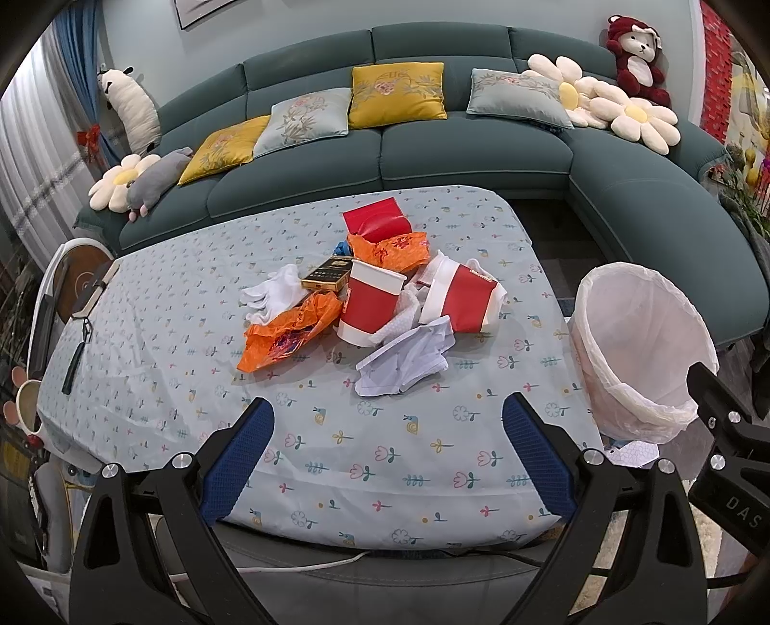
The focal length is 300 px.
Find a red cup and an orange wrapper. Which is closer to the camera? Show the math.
Red cup: pixel (373, 287), depth ≈ 30.0 cm
Orange wrapper: pixel (274, 341), depth ≈ 35.3 cm
Depths: 30.0 < 35.3
Closer: red cup
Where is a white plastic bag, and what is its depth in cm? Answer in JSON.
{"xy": [637, 332], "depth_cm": 36.7}
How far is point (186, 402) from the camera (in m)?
0.319
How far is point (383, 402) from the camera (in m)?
0.294
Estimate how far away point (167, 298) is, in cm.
47.4
